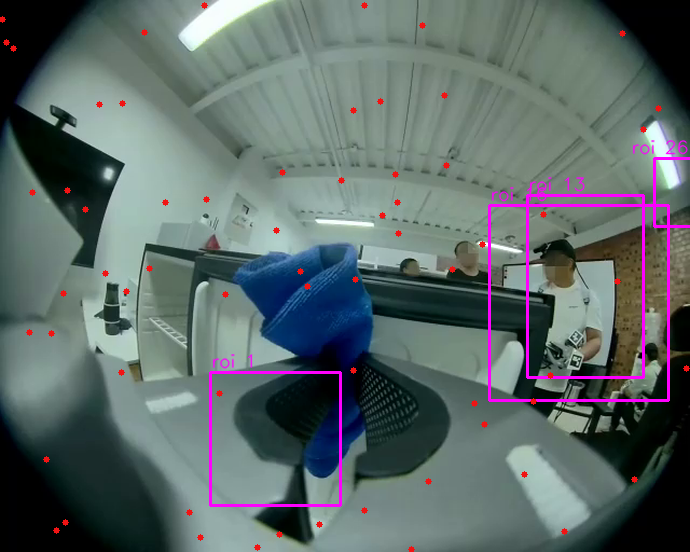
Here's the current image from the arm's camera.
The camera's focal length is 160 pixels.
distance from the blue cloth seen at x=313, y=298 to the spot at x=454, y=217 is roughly 3.6 m
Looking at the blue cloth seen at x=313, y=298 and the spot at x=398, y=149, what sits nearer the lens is the blue cloth seen at x=313, y=298.
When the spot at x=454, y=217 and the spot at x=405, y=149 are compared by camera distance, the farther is the spot at x=454, y=217.
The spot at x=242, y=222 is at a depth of 1.9 m.
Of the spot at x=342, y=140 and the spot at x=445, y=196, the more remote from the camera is the spot at x=445, y=196.
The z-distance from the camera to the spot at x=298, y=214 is 3.9 m.
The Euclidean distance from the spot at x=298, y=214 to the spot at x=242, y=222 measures 2.1 m.
